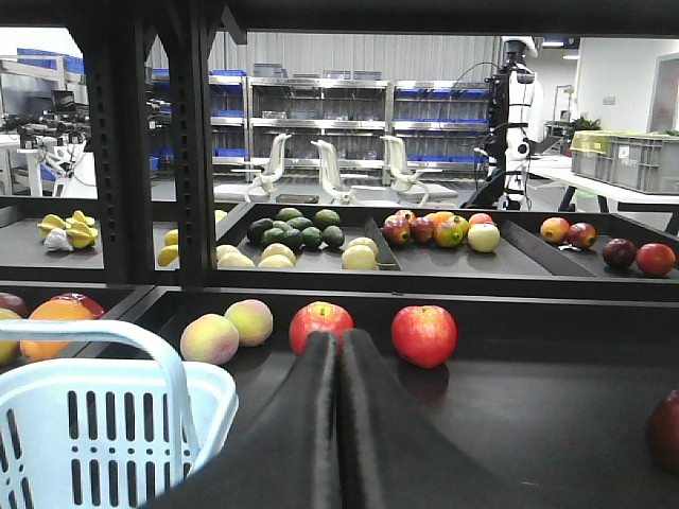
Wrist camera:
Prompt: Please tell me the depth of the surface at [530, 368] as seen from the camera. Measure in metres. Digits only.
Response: 0.789

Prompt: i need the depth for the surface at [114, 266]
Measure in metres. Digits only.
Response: 0.925

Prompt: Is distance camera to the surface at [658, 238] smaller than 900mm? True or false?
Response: False.

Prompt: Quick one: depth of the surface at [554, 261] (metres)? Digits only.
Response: 1.273

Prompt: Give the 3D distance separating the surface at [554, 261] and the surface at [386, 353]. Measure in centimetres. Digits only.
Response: 64.0

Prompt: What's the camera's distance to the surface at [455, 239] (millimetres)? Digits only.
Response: 1444

